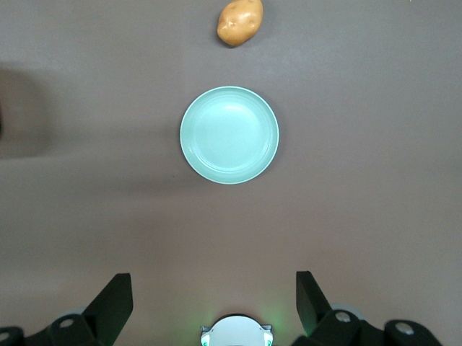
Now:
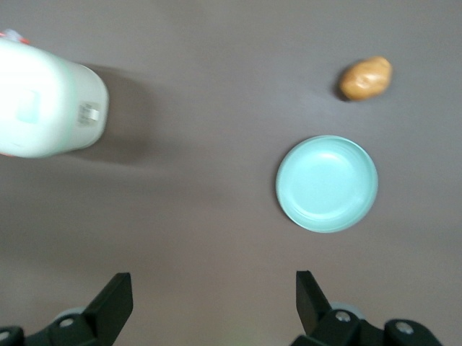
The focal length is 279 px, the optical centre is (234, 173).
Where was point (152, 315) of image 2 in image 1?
hidden
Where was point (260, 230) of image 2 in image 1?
[182, 193]
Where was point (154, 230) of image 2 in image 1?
[82, 212]
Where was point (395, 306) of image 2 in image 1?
[330, 239]
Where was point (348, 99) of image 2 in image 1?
[229, 44]
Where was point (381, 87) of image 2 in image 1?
[253, 25]
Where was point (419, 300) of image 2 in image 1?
[351, 229]
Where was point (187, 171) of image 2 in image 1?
[95, 150]
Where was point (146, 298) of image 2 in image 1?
[96, 276]
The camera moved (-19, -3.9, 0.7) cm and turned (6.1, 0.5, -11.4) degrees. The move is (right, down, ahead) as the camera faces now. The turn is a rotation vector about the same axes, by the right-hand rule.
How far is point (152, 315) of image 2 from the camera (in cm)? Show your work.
In image 1: hidden, so can't triangulate
Depth ≈ 64.5 cm
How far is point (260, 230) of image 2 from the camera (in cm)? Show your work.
In image 1: (182, 193)
Lens distortion: small
With the camera's turn undone = (182, 193) rotated by (-6.1, -0.5, 11.4) degrees = (173, 212)
Shift in x = 173 − 260 = -87 px
Pixels from centre = 173 − 234 = -61 px
Depth = (focal length × move right − pixels from centre × move ahead) / shift = (279 × (-19) − (-61) × 0.7) / (-87) = (-5301 − (-42.7)) / (-87) = -5258.3 / (-87) = 60.4 cm
